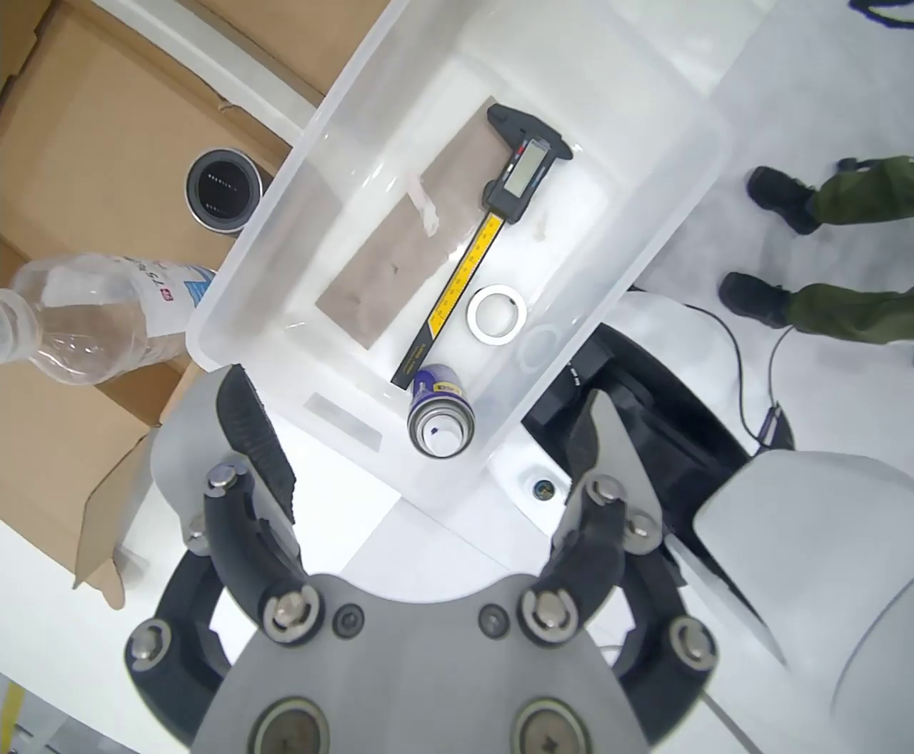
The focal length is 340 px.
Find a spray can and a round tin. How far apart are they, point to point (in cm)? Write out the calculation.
Spray can: pixel (440, 417), depth ≈ 20.8 cm
Round tin: pixel (223, 188), depth ≈ 21.1 cm
Gap in the image plane ≈ 20.1 cm
Depth gap = 21.1 - 20.8 = 0.3 cm
Distance = √(gap in the image plane² + depth gap²) = √(20.1² + 0.3²) = 20.1 cm
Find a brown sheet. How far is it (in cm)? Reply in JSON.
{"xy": [407, 243], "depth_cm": 27.9}
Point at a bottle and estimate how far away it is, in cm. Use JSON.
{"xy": [86, 314], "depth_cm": 14.6}
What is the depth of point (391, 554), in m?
1.15
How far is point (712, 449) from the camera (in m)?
0.73
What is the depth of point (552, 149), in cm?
25.2
